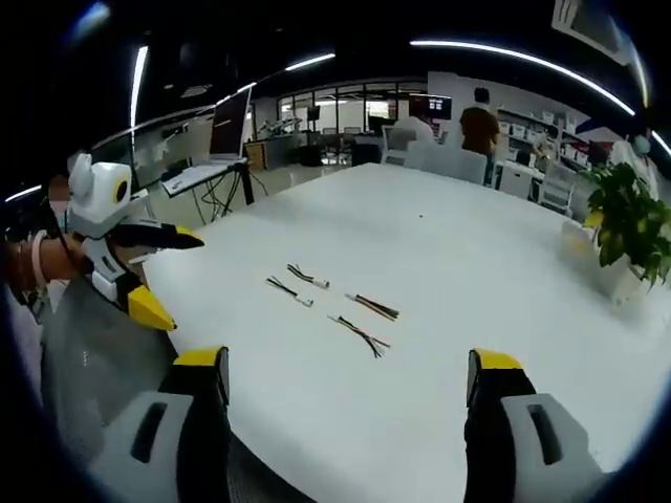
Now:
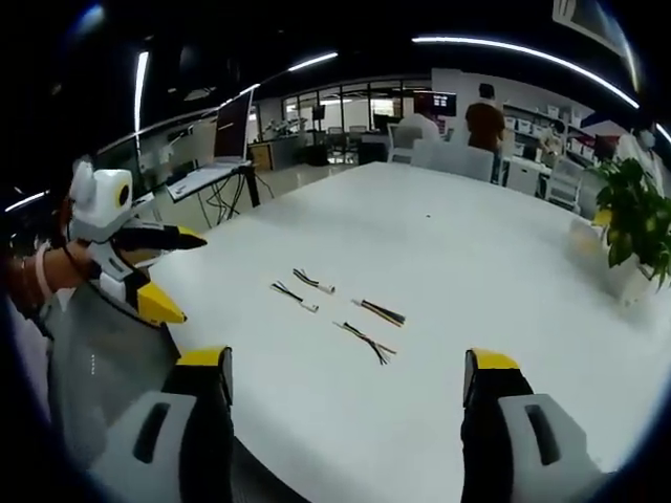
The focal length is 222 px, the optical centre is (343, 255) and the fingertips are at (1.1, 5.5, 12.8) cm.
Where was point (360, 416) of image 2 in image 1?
[355, 410]
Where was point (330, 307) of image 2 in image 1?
[325, 302]
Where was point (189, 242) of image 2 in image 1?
[186, 242]
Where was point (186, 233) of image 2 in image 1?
[183, 232]
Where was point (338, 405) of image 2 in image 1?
[333, 399]
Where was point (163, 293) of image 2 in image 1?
[153, 298]
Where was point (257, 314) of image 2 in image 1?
[252, 310]
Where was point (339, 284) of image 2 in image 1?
[333, 279]
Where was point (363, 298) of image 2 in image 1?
[357, 293]
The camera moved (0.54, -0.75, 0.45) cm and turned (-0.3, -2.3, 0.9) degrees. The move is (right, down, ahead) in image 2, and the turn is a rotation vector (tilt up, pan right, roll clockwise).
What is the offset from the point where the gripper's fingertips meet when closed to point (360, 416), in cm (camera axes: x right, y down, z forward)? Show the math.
Same point in image 1: (355, 410)
Lens distortion: too large to triangulate
Depth ≈ 17.8 cm
Right of the camera ≈ 1.7 cm
Down from the camera ≈ 16.1 cm
Offset = (right, down, depth) − fingertips = (1.7, 16.1, 17.8) − (1.1, 5.5, 12.8) = (0.6, 10.6, 5.0) cm
Would closing now pinch that exact spot? no
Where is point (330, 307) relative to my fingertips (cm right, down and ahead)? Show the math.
Same point in image 1: (325, 302)
Lens distortion: small
With the camera's turn undone = (325, 302) rotated by (0.3, 2.3, -0.9) degrees = (335, 301)
Disparity in y = 301 − 307 = -6 px, too small to triangulate
Depth ≈ 30.9 cm
Right of the camera ≈ -1.8 cm
Down from the camera ≈ 7.4 cm
Offset = (right, down, depth) − fingertips = (-1.8, 7.4, 30.9) − (1.1, 5.5, 12.8) = (-2.9, 1.9, 18.1) cm
Would closing now pinch that exact spot? no
